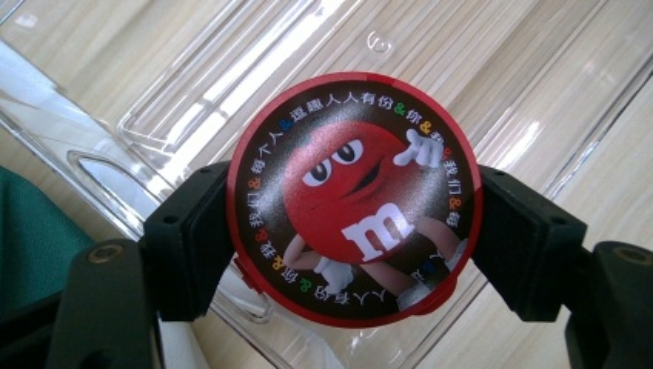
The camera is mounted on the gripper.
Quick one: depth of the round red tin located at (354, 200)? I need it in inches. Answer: 2.9 in
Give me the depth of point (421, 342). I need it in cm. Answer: 16.8 cm
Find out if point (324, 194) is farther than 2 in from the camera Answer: Yes
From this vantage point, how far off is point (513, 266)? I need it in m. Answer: 0.074 m
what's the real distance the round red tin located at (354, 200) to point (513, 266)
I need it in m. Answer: 0.038 m
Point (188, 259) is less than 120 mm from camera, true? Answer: Yes
